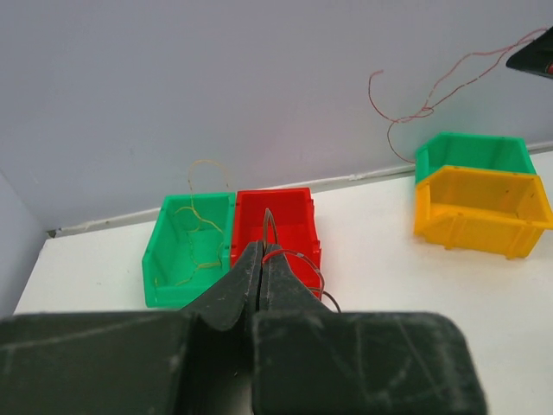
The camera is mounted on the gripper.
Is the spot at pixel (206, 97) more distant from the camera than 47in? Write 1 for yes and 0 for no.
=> 0
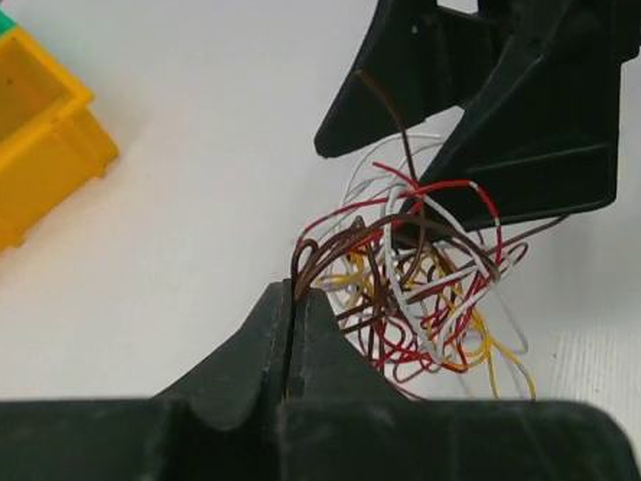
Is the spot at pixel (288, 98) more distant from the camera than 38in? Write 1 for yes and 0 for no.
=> 0
